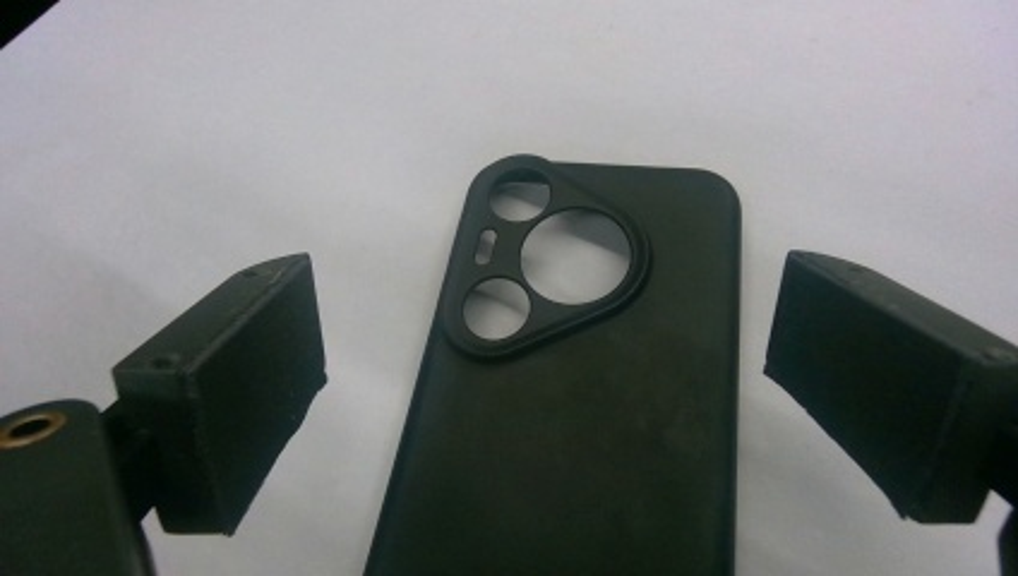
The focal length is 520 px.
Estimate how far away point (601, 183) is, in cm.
14.8
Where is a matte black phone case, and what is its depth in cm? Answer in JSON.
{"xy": [563, 474], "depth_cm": 11.5}
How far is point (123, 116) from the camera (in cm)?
21.7
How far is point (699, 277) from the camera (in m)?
0.13
